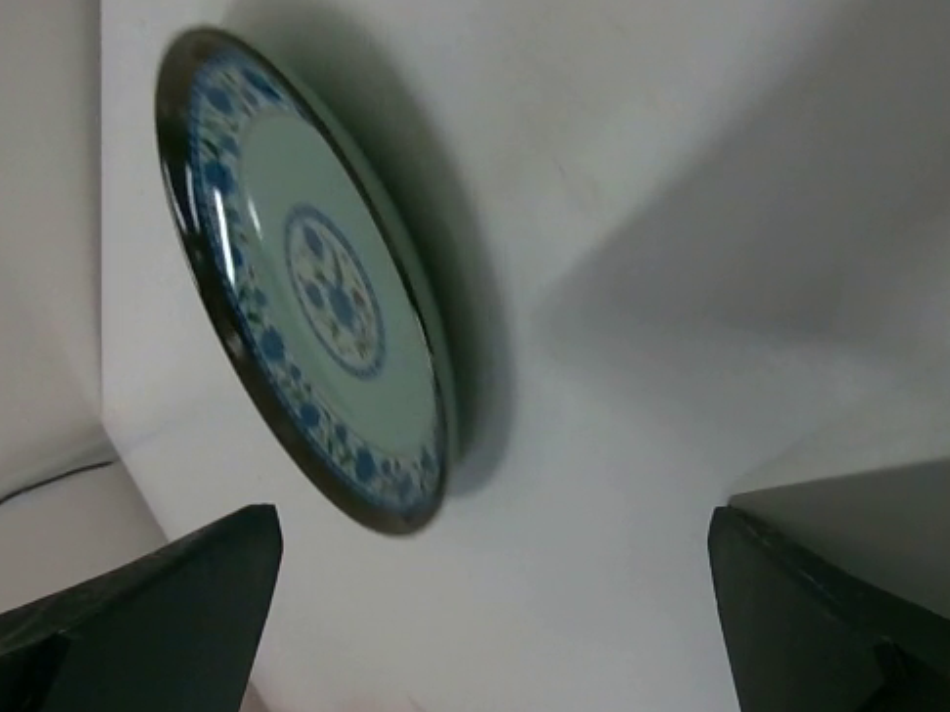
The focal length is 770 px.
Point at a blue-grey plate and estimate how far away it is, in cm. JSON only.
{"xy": [305, 268], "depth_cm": 23.5}
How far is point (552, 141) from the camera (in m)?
0.138
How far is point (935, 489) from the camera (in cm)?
11.1
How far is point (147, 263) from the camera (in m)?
0.380
